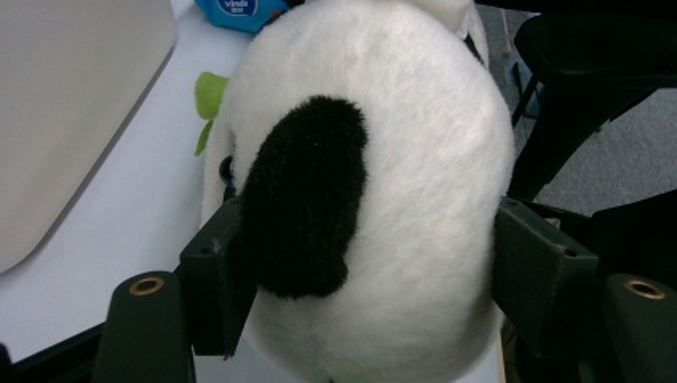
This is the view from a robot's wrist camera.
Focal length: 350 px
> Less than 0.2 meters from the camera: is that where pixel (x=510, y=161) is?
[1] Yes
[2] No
1
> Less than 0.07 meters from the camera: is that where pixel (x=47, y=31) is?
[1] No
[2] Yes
1
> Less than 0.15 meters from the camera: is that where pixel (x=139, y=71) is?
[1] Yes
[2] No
2
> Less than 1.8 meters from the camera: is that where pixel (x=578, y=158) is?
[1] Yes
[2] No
1
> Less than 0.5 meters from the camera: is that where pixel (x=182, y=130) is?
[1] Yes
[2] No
1
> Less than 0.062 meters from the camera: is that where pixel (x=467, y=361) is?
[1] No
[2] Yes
1
